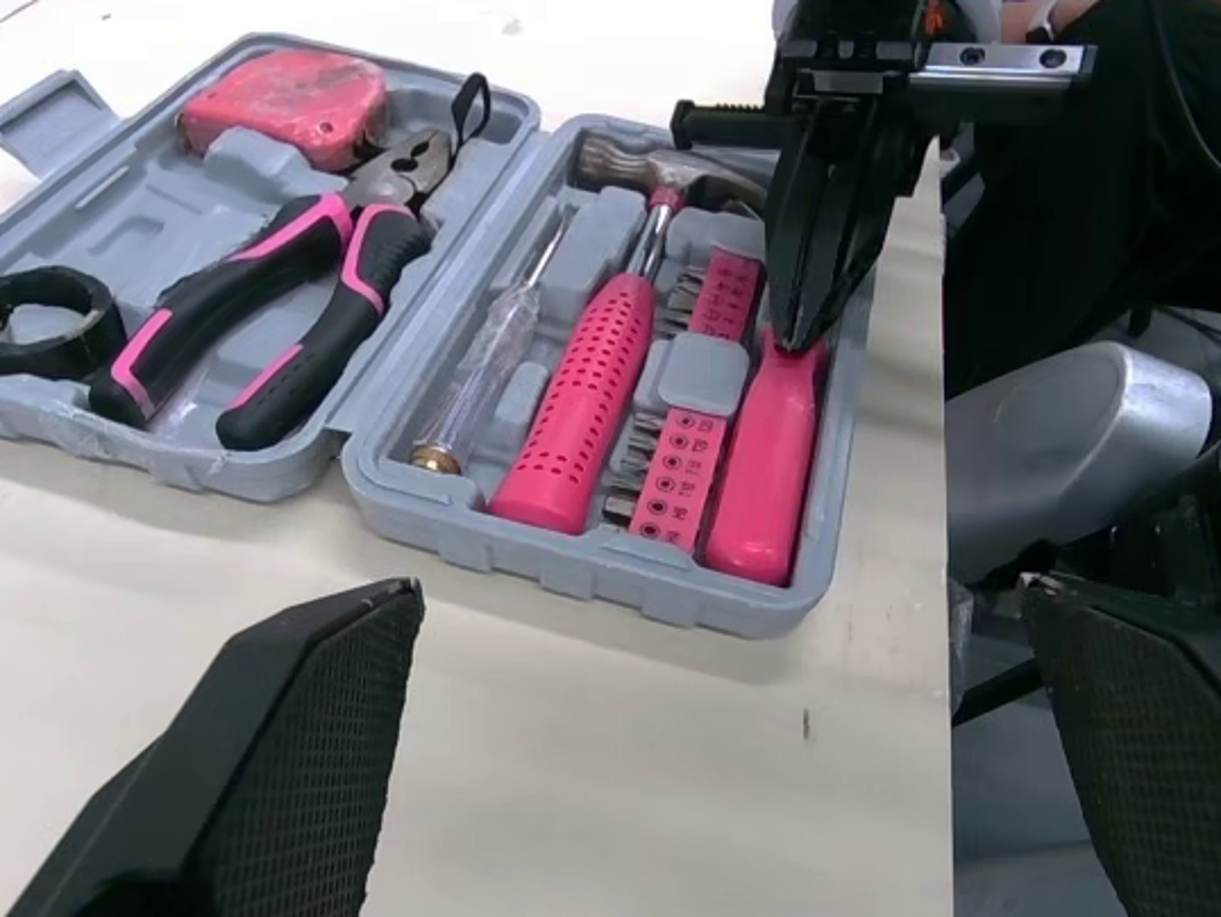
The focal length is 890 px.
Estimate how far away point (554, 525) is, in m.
0.21
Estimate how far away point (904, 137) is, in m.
0.25
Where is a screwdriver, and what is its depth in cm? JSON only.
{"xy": [498, 350], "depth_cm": 24.9}
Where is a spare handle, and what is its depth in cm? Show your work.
Location: (768, 466)
Edge pixels: (731, 447), (810, 465)
Apparent size = √((810 − 731)² + (465 − 447)²) = 81 px
Real size ≈ 2.1 cm
Distance from the camera = focal length × real size / apparent size = 890 × 2.1 / 81 = 23.1 cm
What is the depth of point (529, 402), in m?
0.24
